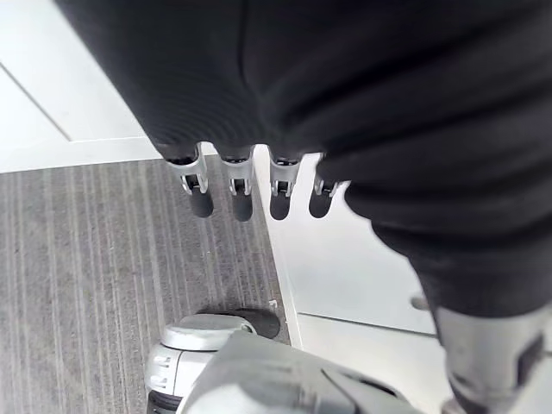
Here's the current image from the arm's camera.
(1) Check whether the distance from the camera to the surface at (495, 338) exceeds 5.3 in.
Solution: No
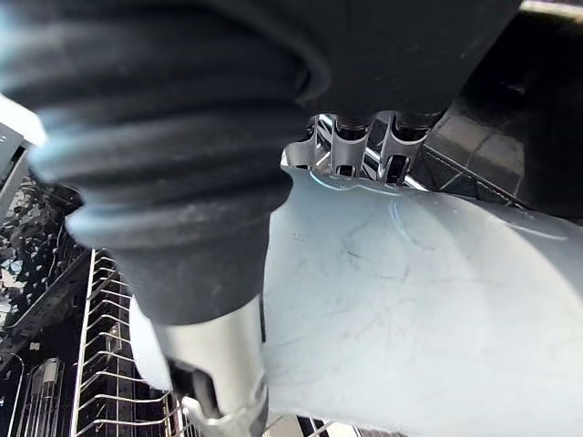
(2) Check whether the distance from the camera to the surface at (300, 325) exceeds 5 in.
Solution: No
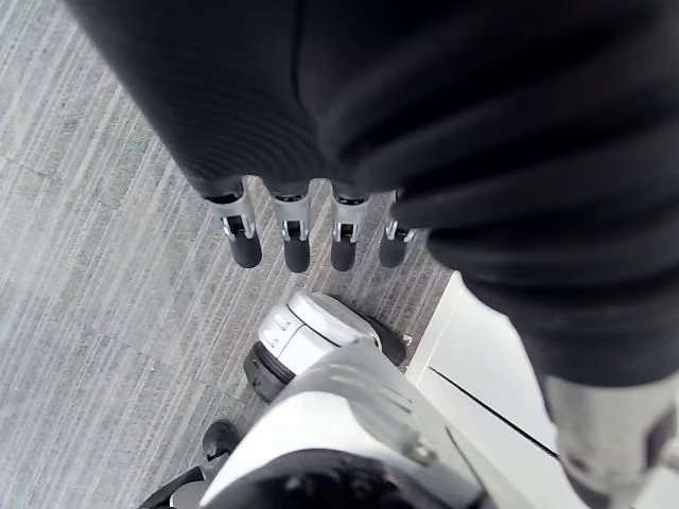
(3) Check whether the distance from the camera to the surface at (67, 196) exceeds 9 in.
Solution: Yes
